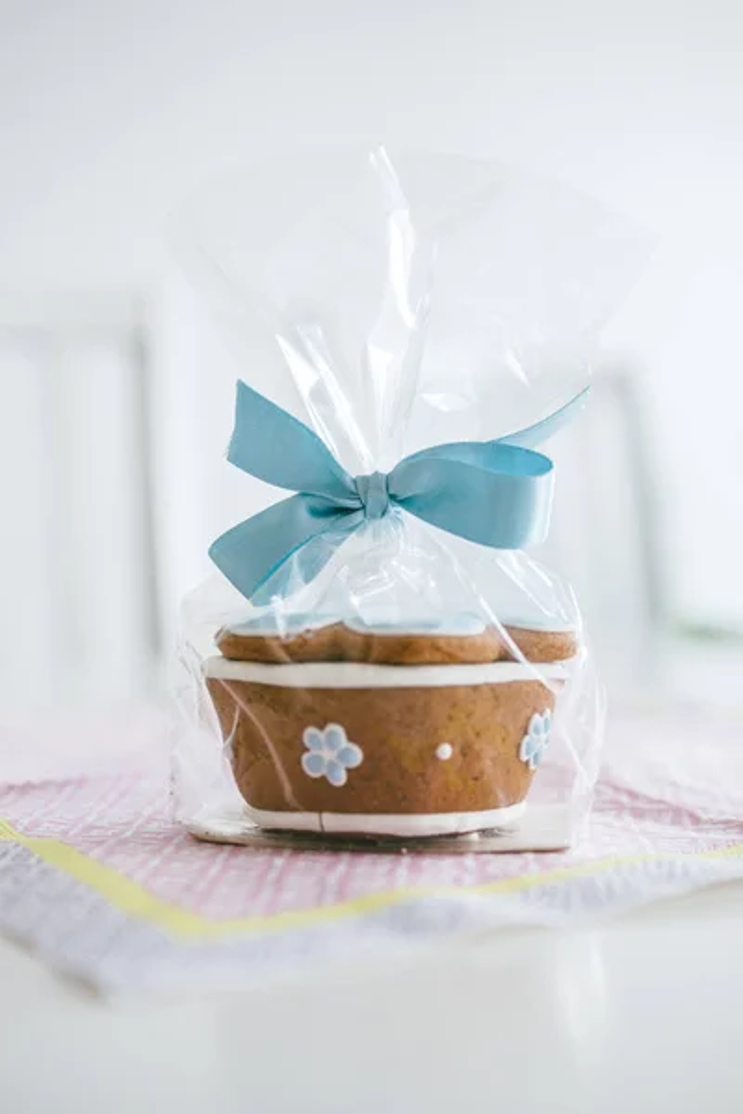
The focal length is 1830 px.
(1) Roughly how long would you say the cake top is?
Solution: In real life, the cake top is about 9.7 cm long.
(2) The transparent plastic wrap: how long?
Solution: From one end to the other, the transparent plastic wrap is roughly 19.6 cm.
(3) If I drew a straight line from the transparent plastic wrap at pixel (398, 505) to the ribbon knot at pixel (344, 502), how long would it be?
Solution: The distance from the transparent plastic wrap at pixel (398, 505) to the ribbon knot at pixel (344, 502) is 1.6 cm.
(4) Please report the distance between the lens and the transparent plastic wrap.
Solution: The depth of the transparent plastic wrap is 52.3 cm.
